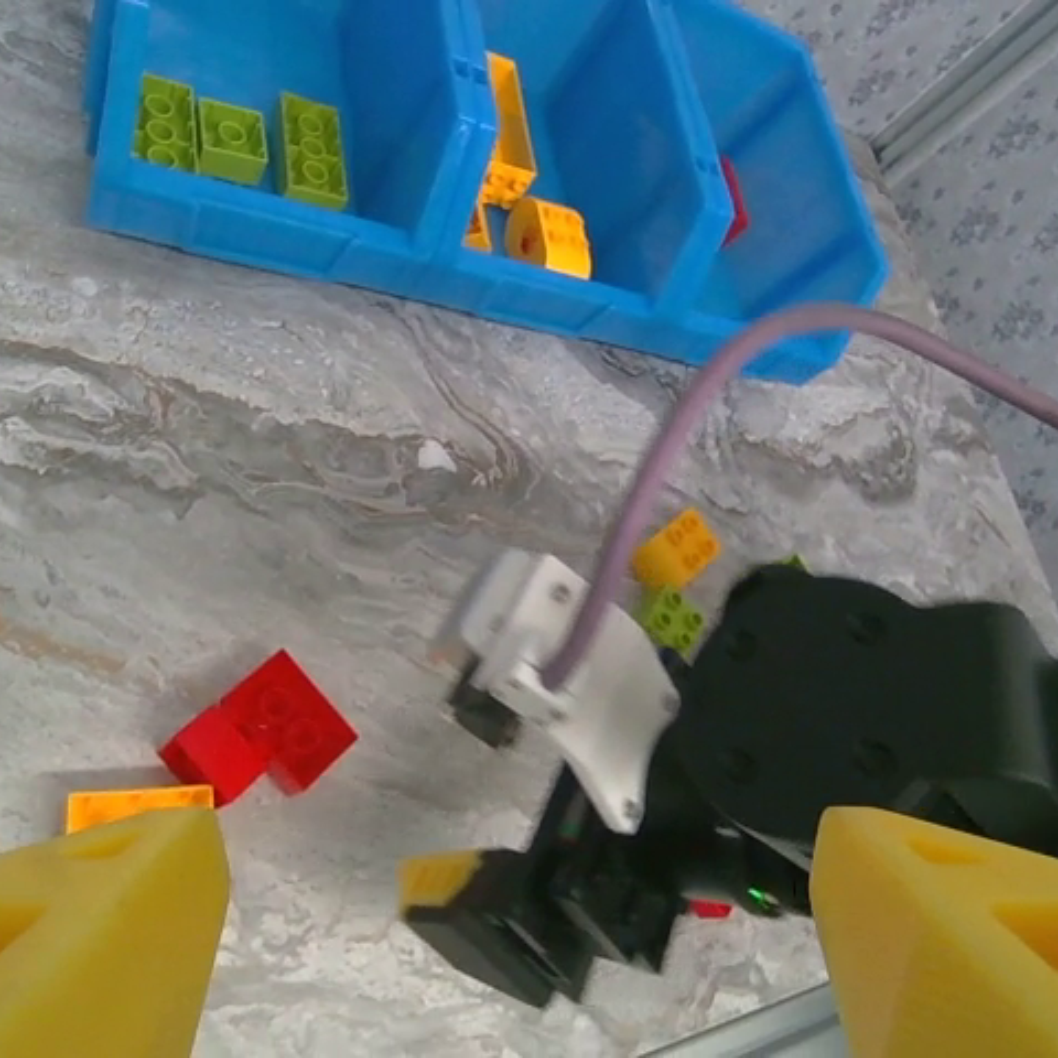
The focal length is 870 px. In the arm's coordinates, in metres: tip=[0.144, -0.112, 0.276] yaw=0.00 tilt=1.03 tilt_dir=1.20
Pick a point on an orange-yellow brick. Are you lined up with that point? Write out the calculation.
Orange-yellow brick: at (684, 545)
Going straight down, the gripper lands at: (122, 933)
Gap right in the picture ≈ 0.259 m
Gap up in the picture ≈ 0.208 m
Picture right, in the arm's axes = (cos(yaw), sin(yaw)) = (cos(0.00), sin(0.00)) = (1.000, 0.000)
Picture up, in the arm's axes = (-sin(yaw), cos(yaw)) = (0.000, 1.000)
Move = gap right · picture right + gap up · picture up = 0.259 · (1.000, 0.000) + 0.208 · (0.000, 1.000) = (0.259, 0.208) m
New position = tip + move = (0.144, -0.112) + (0.259, 0.208) = (0.403, 0.096) m
Distance to move = √(0.259² + 0.208²) = 0.332 m
Lined up (within 0.02 m)? 0.332 ≥ 0.02, so no
